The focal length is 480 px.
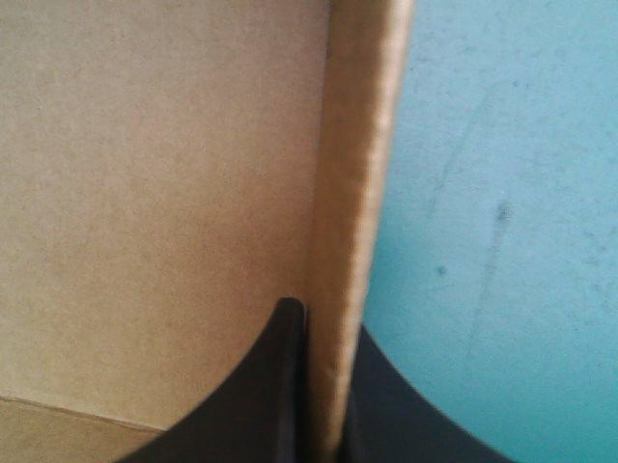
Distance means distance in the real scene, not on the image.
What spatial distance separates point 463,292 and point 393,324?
0.035 meters

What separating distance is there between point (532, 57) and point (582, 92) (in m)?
0.027

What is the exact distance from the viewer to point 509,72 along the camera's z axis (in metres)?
0.217

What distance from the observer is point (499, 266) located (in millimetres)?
220

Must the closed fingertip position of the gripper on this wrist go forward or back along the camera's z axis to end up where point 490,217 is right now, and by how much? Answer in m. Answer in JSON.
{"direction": "forward", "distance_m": 0.097}

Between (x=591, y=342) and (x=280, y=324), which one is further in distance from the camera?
(x=591, y=342)

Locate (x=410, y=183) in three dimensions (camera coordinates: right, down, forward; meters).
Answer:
(0.048, -0.012, 0.222)

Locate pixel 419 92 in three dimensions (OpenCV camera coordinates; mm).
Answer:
(51, -54, 221)

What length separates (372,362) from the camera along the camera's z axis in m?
0.089

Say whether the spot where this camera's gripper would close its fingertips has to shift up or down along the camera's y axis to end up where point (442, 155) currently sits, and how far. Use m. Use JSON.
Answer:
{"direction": "up", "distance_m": 0.057}

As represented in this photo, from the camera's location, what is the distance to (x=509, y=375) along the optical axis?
221 mm

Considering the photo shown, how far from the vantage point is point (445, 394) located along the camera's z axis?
0.734 ft

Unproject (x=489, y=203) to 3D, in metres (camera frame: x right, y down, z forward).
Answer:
(0.083, -0.003, 0.220)

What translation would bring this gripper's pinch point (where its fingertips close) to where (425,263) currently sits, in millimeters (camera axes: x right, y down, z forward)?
(53, -7, 100)

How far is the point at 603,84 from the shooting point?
0.215 m

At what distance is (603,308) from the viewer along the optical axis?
0.713 feet

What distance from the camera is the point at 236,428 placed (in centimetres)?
6.7

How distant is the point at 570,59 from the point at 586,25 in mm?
16

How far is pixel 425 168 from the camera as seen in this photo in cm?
22.1

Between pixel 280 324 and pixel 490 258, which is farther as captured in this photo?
pixel 490 258

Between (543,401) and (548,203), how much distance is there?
91 mm

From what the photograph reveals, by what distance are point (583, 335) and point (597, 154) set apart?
0.082 metres

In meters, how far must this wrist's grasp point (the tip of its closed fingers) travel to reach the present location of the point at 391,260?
0.109

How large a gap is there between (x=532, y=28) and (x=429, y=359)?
0.518 feet
